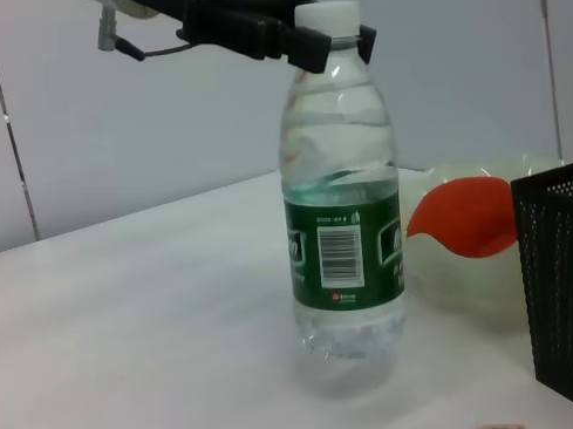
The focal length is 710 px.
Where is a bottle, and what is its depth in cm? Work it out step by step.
Pixel: (340, 177)
Endpoints: (322, 2), (357, 356)
Apparent span = √((357 - 322)² + (356 - 2)²) = 356 px
Actual span ≈ 18.2 cm
Depth = focal length × actual span / apparent span = 710 × 18.2 / 356 = 36.3 cm
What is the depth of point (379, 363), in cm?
42.4
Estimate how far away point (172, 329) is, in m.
0.524
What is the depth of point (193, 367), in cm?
46.1
